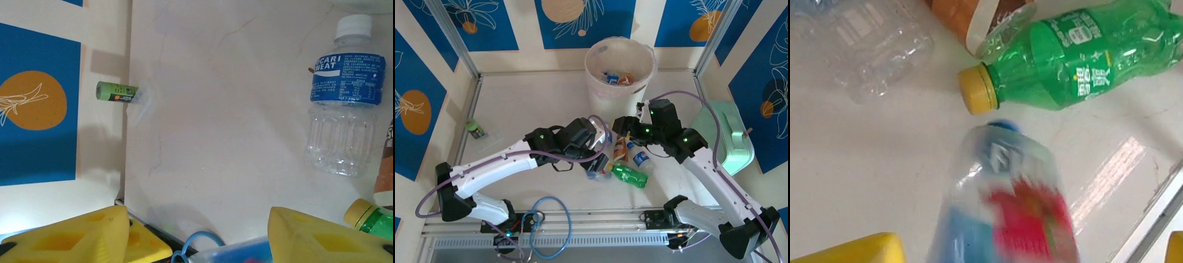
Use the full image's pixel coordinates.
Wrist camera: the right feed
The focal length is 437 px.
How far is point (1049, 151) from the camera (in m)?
0.316
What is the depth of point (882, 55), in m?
0.253
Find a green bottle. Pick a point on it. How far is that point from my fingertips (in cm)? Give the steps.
Where the fingertips would meet: pixel (1034, 255), depth ~ 9.4 cm
Green bottle: pixel (1099, 55), depth ~ 27.2 cm
Forward = object depth - fingertip depth = 27.2 - 9.4 = 17.8 cm
Right of the fingertips ~ 4.3 cm
Down from the fingertips ~ -5.8 cm
Distance = sqrt(forward**2 + right**2 + down**2) = sqrt(17.8**2 + 4.3**2 + (-5.8)**2) = 19.2 cm
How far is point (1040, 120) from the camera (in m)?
0.320
